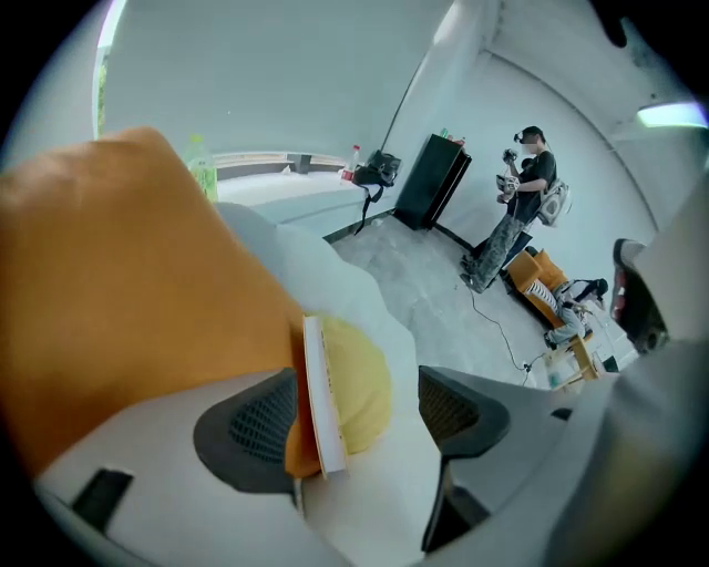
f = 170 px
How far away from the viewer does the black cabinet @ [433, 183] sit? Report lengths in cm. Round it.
It's roughly 151 centimeters from the lens.
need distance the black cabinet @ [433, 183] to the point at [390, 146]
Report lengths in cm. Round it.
That's roughly 60 centimeters.
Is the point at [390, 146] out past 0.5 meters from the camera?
yes
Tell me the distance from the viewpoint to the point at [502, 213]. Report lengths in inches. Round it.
Approximately 68 inches.
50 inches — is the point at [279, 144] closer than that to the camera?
yes
